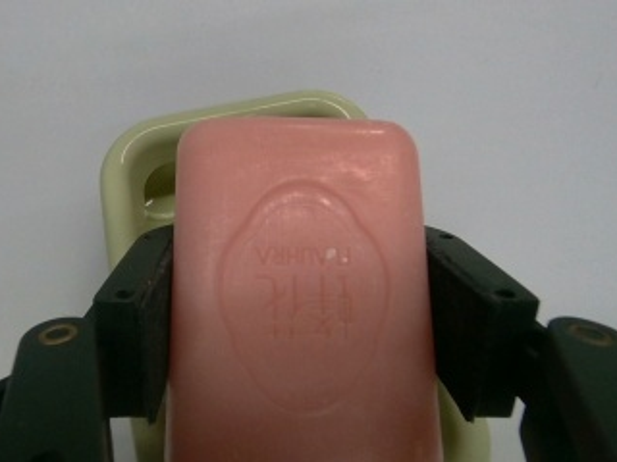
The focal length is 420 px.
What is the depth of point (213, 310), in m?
0.075
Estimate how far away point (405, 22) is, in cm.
18.4
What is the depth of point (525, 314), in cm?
6.8
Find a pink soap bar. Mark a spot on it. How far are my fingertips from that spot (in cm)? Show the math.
Where the fingertips would meet: at (284, 259), depth ≈ 11.4 cm
Pink soap bar: at (303, 376), depth ≈ 7.3 cm
Forward = object depth - fingertip depth = 7.3 - 11.4 = -4.1 cm
Right of the fingertips ≈ 0.0 cm
Down from the fingertips ≈ 1.8 cm
Straight-line distance = √(forward² + right² + down²) = √((-4.1)² + 0.0² + 1.8²) = 4.5 cm
